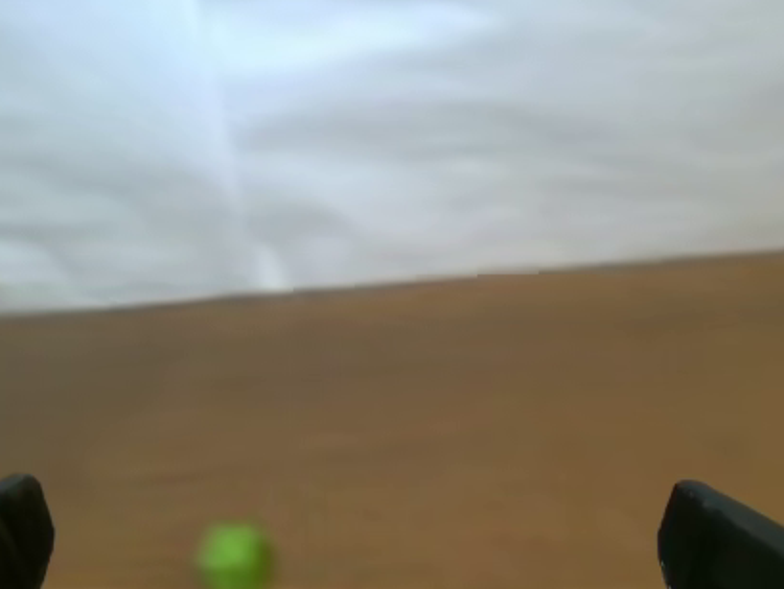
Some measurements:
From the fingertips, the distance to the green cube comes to 254 mm.
